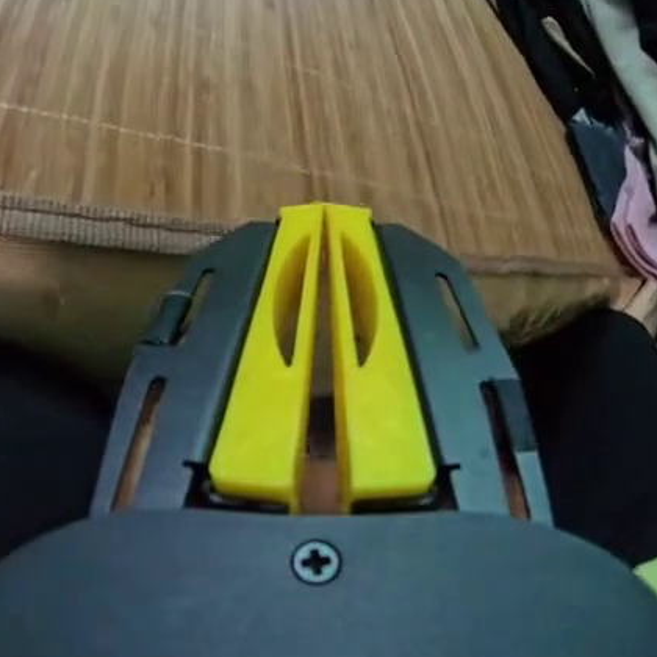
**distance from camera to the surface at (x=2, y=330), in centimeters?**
Depth: 26.5 cm.

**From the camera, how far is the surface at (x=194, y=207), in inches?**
Depth: 11.9 in.

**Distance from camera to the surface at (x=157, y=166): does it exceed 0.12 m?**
yes

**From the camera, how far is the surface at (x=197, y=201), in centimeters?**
Estimated at 30.3 cm.

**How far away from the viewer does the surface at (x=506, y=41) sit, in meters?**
The surface at (x=506, y=41) sits about 0.717 m away.

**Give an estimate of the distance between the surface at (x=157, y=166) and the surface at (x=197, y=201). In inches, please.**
Around 1.5 in.

